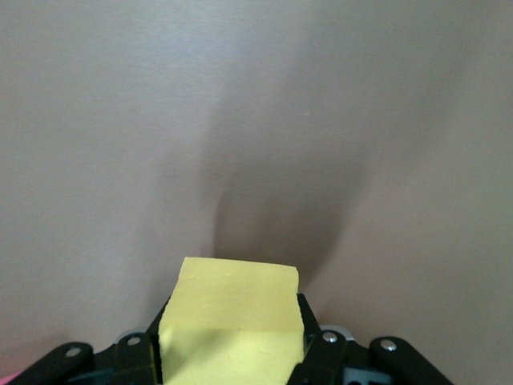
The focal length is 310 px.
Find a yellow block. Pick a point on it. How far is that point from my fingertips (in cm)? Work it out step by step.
Where the fingertips would meet: pixel (237, 306), depth ~ 16.4 cm
Yellow block: pixel (230, 328), depth ~ 11.0 cm
Forward = object depth - fingertip depth = 11.0 - 16.4 = -5.4 cm
Right of the fingertips ~ 0.1 cm
Down from the fingertips ~ -1.2 cm
Total distance = sqrt(forward**2 + right**2 + down**2) = sqrt((-5.4)**2 + 0.1**2 + (-1.2)**2) = 5.5 cm
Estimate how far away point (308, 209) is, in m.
0.21
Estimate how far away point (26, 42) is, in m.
0.17
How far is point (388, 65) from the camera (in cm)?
19.3
